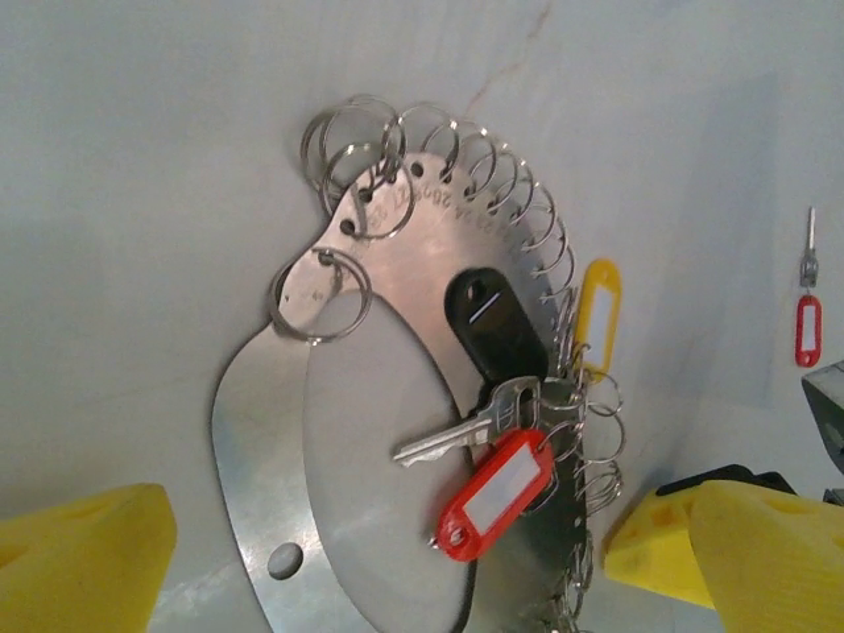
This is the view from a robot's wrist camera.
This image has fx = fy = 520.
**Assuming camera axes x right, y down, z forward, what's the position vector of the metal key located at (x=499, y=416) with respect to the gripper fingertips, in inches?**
0.9, -0.1, 2.7

